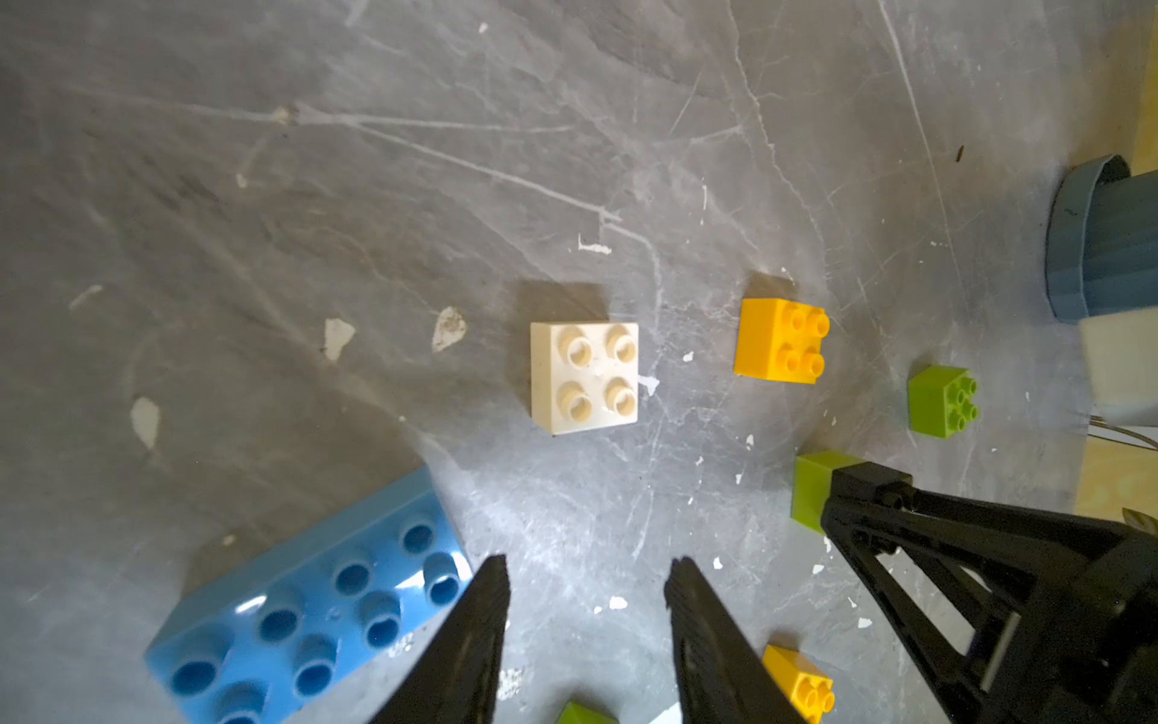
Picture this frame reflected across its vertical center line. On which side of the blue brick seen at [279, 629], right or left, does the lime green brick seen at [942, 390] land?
left
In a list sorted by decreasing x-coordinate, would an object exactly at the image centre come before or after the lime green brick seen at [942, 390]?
after
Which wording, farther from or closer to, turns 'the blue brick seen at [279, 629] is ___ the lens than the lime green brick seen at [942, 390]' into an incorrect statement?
farther from
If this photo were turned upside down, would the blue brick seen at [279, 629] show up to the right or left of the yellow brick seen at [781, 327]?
right
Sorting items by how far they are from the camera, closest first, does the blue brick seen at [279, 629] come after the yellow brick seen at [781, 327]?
no
